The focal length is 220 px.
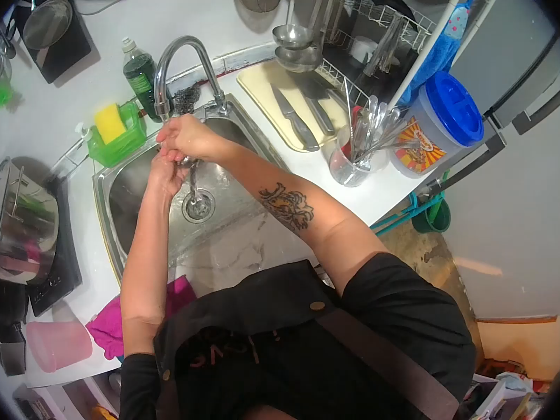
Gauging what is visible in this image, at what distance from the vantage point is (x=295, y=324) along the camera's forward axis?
0.605ft

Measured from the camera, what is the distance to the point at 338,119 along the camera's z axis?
50.8 cm

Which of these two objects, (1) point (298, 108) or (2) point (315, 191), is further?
(1) point (298, 108)

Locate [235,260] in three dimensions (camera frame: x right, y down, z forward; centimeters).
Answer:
(-8.6, 9.9, 40.9)

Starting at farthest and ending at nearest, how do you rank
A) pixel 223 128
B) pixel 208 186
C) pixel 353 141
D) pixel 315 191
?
pixel 208 186 → pixel 223 128 → pixel 353 141 → pixel 315 191

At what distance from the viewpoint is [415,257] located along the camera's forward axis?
1.347 metres

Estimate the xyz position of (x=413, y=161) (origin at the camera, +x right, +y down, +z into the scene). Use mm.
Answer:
(313, -113, 431)

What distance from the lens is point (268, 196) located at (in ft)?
0.956

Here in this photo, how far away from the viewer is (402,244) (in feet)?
4.550

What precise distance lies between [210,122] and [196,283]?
15.00 inches

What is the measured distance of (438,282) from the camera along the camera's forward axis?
123.6 centimetres

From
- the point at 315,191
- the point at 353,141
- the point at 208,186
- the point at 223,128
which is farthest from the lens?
the point at 208,186

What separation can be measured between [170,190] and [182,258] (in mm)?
146

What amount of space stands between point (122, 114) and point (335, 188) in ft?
1.968

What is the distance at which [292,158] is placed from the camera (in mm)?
477

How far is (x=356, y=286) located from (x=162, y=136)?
35.5 cm

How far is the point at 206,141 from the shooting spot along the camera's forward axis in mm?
280

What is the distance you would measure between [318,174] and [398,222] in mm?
461

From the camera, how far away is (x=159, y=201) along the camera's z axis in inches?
12.29

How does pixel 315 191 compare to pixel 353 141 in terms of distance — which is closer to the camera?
pixel 315 191

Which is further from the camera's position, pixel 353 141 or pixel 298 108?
pixel 298 108

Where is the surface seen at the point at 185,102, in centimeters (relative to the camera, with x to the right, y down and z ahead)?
(-24.4, -28.1, 47.5)

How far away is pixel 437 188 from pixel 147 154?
0.991 meters
